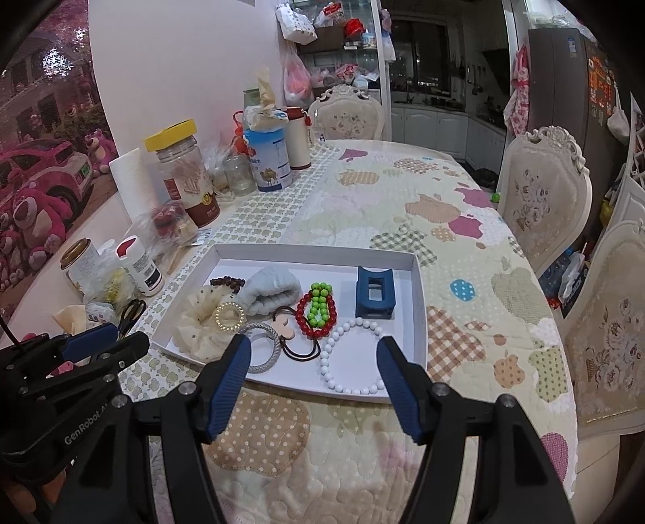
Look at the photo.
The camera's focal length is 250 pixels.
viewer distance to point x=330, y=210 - 0.50 m
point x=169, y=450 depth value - 0.05 m
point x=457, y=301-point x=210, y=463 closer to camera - Point x=210, y=463
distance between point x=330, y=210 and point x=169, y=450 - 0.50 m
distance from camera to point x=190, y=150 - 0.45 m
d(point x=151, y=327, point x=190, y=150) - 0.38 m
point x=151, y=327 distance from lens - 0.33 m
